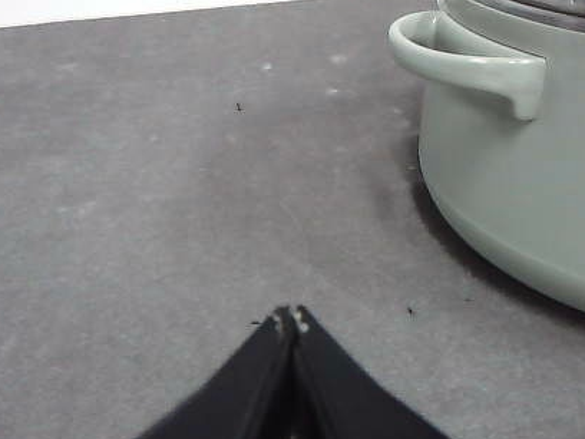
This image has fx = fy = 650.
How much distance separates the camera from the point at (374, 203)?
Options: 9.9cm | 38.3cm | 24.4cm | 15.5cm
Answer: 38.3cm
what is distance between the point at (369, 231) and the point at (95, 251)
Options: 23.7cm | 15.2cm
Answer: 15.2cm
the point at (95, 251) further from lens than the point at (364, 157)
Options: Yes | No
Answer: No
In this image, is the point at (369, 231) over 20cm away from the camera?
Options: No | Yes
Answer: Yes
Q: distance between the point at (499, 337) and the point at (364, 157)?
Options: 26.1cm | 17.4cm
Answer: 17.4cm
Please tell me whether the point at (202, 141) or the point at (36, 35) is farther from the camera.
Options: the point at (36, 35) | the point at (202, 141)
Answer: the point at (36, 35)
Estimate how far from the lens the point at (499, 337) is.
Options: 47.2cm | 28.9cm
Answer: 28.9cm
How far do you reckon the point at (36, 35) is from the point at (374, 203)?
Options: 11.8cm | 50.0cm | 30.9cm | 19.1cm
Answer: 50.0cm
